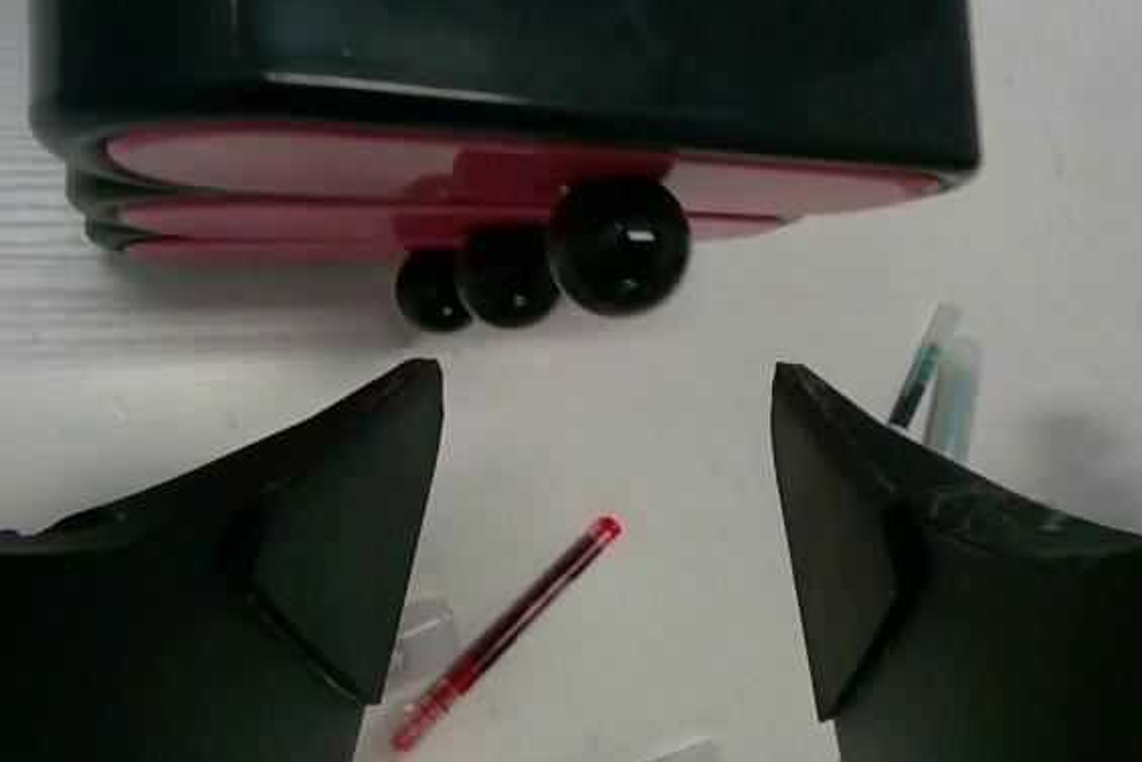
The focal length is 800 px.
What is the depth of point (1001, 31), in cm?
50.8
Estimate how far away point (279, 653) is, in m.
0.083
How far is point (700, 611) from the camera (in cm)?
35.1
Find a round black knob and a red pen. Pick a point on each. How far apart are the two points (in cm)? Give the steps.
Round black knob: pixel (617, 231), depth ≈ 15.6 cm
Red pen: pixel (492, 645), depth ≈ 29.8 cm
Difference across the image ≈ 15.4 cm
Depth difference = 29.8 − 15.6 = 14.2 cm
Total distance = √(difference across the image² + depth difference²) = √(15.4² + 14.2²) = 20.9 cm
